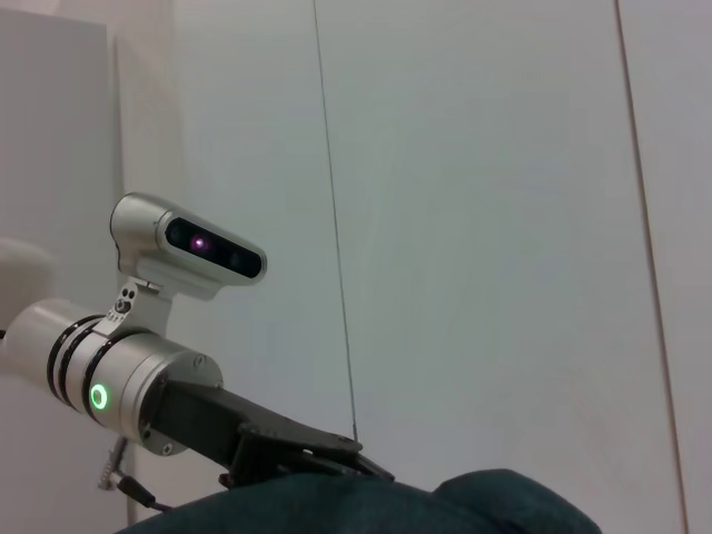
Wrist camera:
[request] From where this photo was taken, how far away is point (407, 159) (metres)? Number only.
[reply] 0.65
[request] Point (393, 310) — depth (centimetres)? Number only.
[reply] 67
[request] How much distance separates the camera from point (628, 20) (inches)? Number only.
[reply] 18
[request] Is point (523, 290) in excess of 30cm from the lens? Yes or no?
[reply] yes
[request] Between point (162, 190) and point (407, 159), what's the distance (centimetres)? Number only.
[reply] 61
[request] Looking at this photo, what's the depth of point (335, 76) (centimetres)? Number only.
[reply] 73
